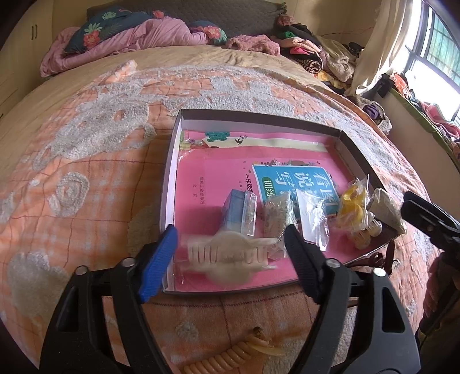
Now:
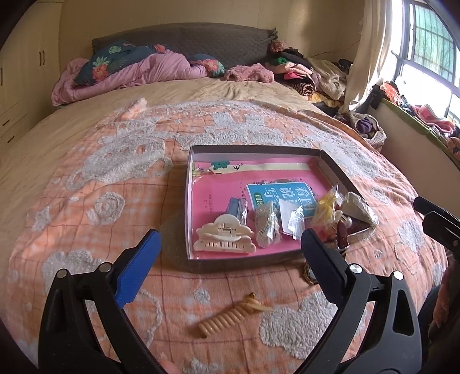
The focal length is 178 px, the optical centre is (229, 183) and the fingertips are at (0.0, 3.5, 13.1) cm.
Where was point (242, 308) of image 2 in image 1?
[243, 350]
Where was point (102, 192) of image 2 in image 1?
[64, 173]
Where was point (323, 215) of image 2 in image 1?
[352, 217]
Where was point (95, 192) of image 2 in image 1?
[57, 173]
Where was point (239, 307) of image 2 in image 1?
[238, 348]
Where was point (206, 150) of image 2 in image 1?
[200, 115]
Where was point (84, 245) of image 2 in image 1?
[43, 245]
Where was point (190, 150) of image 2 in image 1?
[179, 114]
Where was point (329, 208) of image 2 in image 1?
[359, 209]
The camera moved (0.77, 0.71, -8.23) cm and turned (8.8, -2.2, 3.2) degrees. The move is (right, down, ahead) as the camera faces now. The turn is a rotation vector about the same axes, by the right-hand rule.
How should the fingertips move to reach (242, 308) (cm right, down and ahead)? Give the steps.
In image 1: (243, 350)
Lens distortion: too large to triangulate
Depth ~ 14.9 cm
Right of the camera ~ 1.3 cm
Down from the camera ~ 12.8 cm
Offset = (right, down, depth) - fingertips = (1.3, 12.8, 14.9) - (0.0, 3.5, 13.1) = (1.3, 9.3, 1.8) cm
Would closing now pinch that exact spot? no
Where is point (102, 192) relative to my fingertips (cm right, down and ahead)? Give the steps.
In image 1: (64, 173)
Lens distortion: too large to triangulate
Depth ~ 24.5 cm
Right of the camera ~ -21.6 cm
Down from the camera ~ 1.6 cm
Offset = (right, down, depth) - fingertips = (-21.6, 1.6, 24.5) - (0.0, 3.5, 13.1) = (-21.6, -1.9, 11.4) cm
Would closing now pinch that exact spot? no
